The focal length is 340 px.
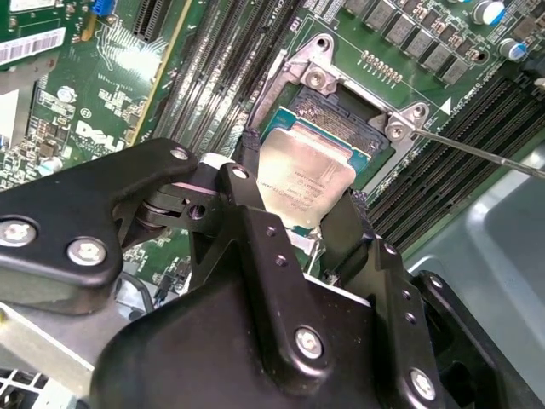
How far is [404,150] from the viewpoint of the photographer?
16.9 centimetres

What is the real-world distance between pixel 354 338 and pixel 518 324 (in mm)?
107

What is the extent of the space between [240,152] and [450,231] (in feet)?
0.446

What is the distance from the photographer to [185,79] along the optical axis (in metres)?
0.154

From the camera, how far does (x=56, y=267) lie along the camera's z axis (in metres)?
0.056

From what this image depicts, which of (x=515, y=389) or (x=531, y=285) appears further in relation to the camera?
(x=531, y=285)

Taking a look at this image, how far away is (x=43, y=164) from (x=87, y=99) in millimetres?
47

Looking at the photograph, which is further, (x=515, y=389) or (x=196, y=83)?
(x=196, y=83)

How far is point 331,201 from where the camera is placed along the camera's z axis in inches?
6.03

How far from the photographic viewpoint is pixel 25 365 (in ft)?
0.203

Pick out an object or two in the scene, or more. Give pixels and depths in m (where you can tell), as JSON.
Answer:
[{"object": "thin lever rod", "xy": [477, 149]}, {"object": "cpu", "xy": [308, 170], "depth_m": 0.144}]

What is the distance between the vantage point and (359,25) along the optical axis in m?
0.140

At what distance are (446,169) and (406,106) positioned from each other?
1.59 inches

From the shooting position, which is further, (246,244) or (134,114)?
(134,114)

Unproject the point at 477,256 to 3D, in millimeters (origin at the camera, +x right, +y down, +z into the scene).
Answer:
(106, 28, 172)

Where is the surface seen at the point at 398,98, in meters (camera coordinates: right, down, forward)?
(0.060, -0.049, 0.157)

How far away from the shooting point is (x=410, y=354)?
2.85 inches

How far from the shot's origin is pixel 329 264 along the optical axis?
13.9 cm
